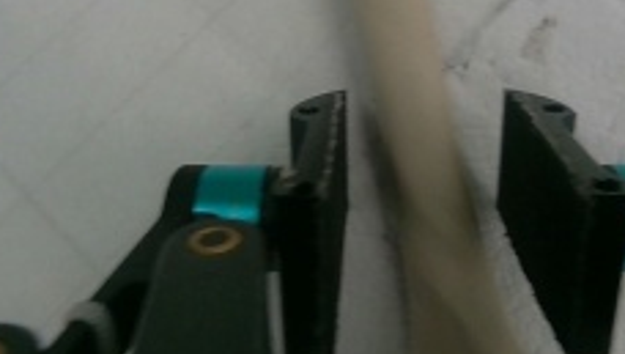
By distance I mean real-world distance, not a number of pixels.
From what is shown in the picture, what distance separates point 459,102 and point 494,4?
0.072 ft

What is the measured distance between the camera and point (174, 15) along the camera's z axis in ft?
0.384

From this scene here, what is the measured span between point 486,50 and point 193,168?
0.210 ft

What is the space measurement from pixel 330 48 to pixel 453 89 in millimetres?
25

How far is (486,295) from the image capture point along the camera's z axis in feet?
0.344

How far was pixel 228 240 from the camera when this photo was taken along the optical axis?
68 mm

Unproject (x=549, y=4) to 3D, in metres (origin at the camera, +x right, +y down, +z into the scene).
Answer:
(0.047, -0.034, 0.113)

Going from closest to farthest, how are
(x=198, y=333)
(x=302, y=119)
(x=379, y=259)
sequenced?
(x=198, y=333) < (x=302, y=119) < (x=379, y=259)

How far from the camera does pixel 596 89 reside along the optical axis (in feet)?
0.361

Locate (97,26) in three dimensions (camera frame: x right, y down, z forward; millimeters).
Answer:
(-42, -30, 118)

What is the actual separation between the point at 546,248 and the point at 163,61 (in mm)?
78

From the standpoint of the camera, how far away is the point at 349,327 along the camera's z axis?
0.107 m

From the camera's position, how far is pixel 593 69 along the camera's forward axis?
0.362ft

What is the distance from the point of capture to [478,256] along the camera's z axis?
0.106 m

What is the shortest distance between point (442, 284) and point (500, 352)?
14 millimetres

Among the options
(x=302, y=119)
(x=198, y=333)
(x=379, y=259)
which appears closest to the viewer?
(x=198, y=333)

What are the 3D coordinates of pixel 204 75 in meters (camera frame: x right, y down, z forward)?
(-0.020, -0.020, 0.115)

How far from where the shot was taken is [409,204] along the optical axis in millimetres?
107

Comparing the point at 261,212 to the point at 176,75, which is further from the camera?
the point at 176,75

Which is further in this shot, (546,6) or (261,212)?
(546,6)

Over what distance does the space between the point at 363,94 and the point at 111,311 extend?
0.062m

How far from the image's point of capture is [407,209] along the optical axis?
0.352 feet

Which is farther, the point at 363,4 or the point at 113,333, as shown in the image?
the point at 363,4
